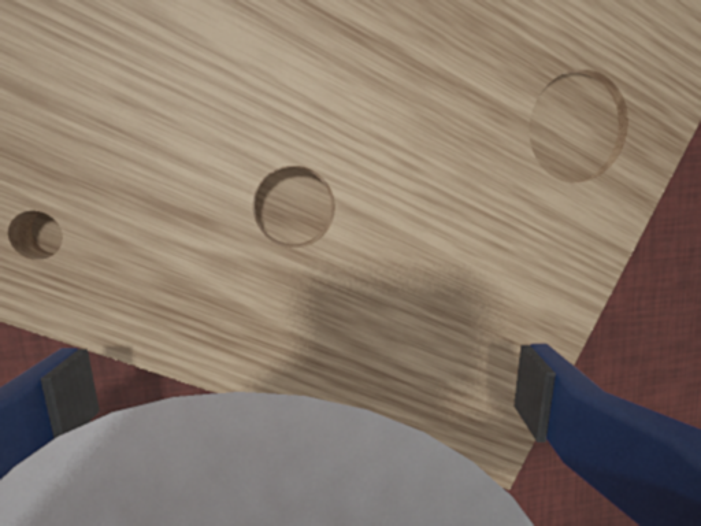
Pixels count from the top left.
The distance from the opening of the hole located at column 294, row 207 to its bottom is 1 cm.
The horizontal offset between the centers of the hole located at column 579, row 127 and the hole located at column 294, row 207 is 9 cm.
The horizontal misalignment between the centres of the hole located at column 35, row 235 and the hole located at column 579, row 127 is 16 cm.
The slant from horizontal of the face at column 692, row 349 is 0 deg.
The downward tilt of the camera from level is 77 deg.
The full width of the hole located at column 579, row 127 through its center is 4 cm.
